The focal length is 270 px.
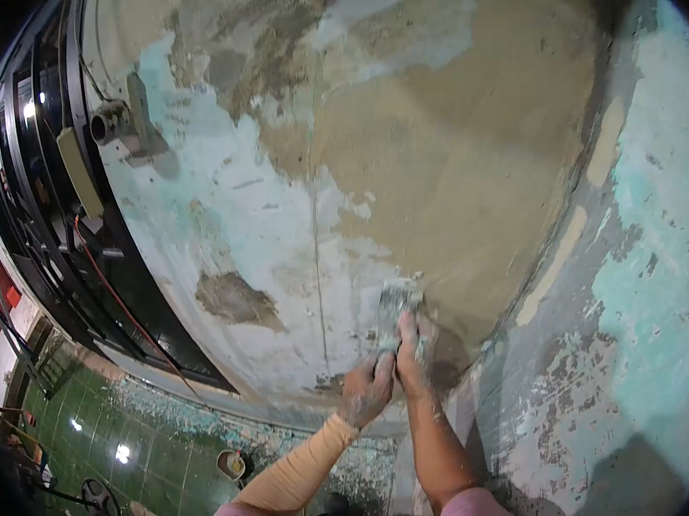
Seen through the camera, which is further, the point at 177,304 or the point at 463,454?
the point at 177,304

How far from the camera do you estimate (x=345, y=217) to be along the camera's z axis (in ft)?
1.07

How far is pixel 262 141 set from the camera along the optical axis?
0.877ft

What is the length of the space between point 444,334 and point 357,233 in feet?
0.94

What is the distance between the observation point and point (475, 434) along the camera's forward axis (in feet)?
1.43

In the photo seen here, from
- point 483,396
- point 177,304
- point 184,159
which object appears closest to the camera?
point 184,159

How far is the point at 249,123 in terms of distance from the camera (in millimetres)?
253

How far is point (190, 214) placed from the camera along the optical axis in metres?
0.35

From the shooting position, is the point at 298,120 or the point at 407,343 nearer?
the point at 298,120

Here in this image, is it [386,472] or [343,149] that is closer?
[343,149]

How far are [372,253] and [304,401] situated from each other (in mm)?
755

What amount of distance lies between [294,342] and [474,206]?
1.466 ft

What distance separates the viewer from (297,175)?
0.29 m

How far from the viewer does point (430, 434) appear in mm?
328

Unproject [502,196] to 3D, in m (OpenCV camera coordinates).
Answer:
(0.189, -0.075, 0.272)

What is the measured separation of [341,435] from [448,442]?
0.17 meters

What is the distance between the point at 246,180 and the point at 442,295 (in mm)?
331

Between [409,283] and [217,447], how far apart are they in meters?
1.60

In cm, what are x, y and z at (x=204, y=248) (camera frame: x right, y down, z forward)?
(-23.0, -1.6, 39.3)

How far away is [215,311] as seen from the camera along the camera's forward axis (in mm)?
517

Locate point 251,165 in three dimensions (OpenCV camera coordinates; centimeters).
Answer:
(-11.0, -10.9, 28.8)

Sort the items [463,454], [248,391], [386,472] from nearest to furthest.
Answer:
[463,454], [248,391], [386,472]

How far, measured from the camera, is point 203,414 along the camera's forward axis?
129.9cm
